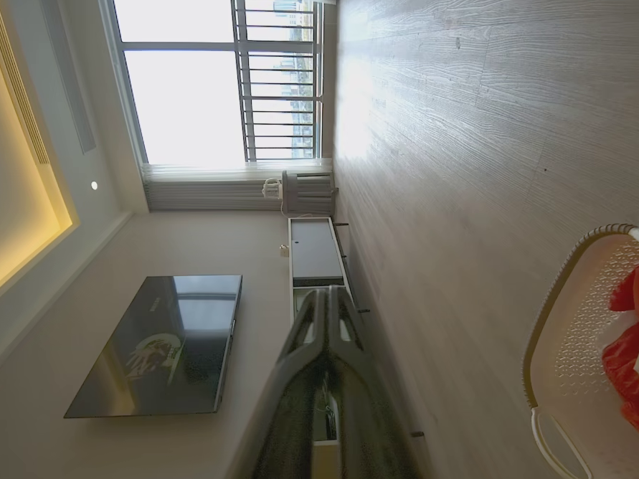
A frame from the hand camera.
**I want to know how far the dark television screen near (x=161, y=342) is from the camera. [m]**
2.21 meters

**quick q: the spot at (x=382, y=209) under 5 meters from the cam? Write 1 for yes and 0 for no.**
1

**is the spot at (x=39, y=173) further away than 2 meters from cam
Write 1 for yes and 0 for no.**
1

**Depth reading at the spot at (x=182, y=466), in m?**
1.60 meters

